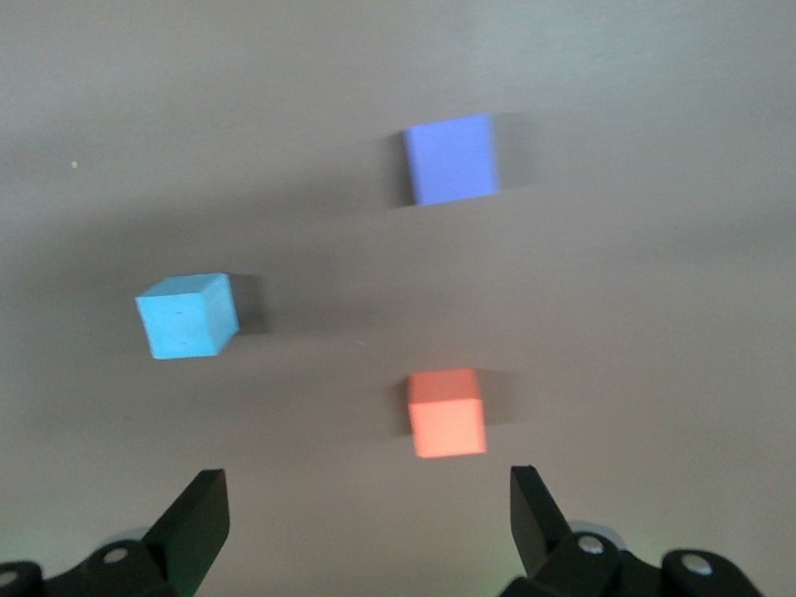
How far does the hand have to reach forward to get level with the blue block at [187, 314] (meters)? 0.259 m
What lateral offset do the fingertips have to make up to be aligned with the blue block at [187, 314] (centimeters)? left: 17.3 cm
